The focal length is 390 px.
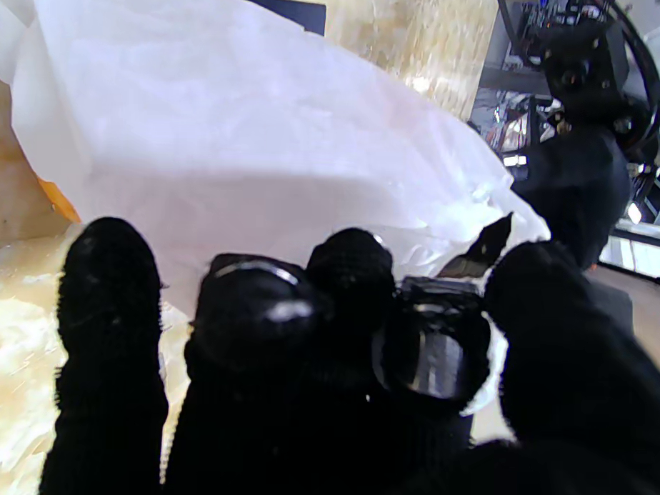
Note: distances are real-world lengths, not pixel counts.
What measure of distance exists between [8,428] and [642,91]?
0.42m

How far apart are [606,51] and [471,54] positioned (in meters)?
0.54

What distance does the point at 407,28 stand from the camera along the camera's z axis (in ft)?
1.50

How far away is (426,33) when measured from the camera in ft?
1.68

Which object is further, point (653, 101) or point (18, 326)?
point (653, 101)

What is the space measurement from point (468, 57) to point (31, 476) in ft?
2.66

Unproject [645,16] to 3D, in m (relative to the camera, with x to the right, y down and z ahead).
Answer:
(0.220, -0.161, 0.276)

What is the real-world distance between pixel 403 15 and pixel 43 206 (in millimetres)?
414

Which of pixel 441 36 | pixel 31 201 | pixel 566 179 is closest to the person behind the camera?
pixel 31 201

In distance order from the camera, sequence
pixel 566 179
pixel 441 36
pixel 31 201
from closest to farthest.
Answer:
pixel 31 201
pixel 566 179
pixel 441 36

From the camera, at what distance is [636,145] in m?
0.25

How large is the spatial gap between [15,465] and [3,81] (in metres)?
0.21

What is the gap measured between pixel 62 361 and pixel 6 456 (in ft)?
0.19

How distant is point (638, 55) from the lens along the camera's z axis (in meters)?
0.24

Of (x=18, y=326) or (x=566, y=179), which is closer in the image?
(x=18, y=326)

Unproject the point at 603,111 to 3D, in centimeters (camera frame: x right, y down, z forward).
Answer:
(17.5, -8.7, 25.4)

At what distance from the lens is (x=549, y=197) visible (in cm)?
23.1

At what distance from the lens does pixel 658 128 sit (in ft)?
0.81

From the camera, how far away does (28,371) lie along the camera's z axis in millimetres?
202

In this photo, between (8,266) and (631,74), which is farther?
(631,74)

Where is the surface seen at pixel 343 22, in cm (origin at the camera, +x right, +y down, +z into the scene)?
(1.2, -19.9, 34.4)

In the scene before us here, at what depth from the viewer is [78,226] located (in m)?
0.20

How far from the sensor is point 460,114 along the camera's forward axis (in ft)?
2.58
